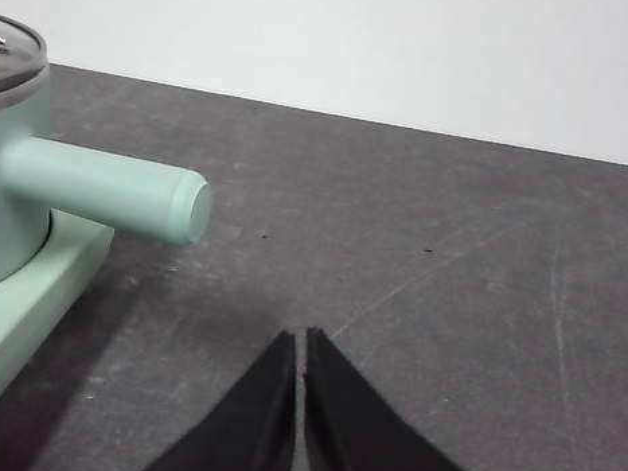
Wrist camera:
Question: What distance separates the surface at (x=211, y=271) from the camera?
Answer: The surface at (x=211, y=271) sits about 39.9 cm away.

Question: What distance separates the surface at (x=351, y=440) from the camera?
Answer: The surface at (x=351, y=440) sits about 8.2 cm away.

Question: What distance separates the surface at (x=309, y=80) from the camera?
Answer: The surface at (x=309, y=80) sits about 70.9 cm away.

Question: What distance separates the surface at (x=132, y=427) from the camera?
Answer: The surface at (x=132, y=427) sits about 28.2 cm away.

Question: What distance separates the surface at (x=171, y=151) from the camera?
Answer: The surface at (x=171, y=151) sits about 55.5 cm away.

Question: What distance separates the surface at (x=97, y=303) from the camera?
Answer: The surface at (x=97, y=303) sits about 35.2 cm away.

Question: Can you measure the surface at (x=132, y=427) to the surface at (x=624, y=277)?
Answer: They're about 38.4 cm apart.

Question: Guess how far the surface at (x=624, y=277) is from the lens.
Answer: Roughly 48.1 cm from the viewpoint.

